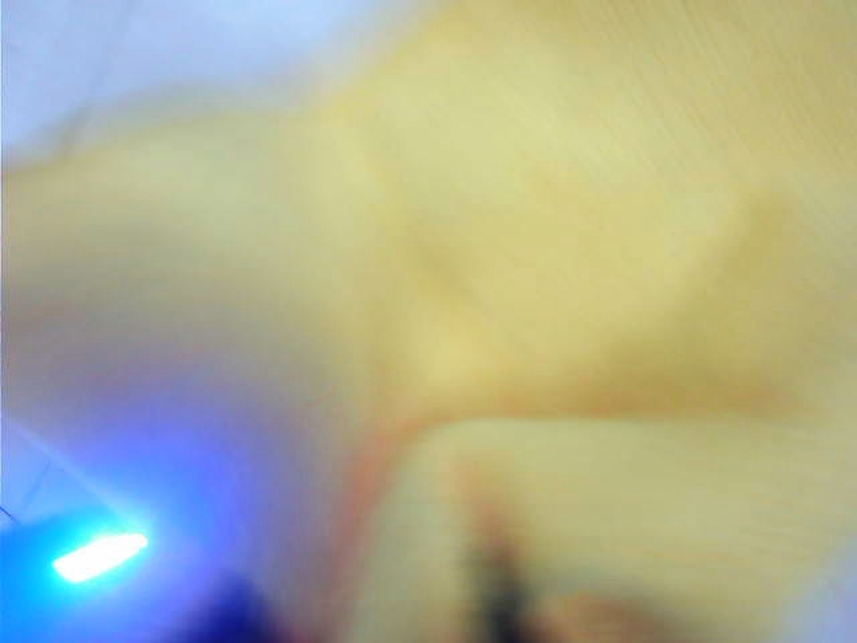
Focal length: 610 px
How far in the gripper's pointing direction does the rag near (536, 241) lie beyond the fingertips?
6.8 centimeters.
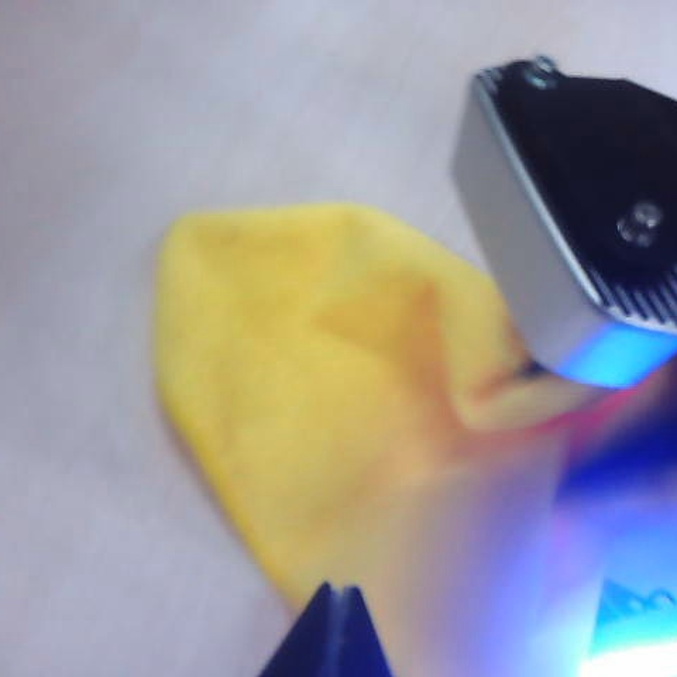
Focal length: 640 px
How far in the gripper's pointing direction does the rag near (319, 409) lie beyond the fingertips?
14.1 centimeters.
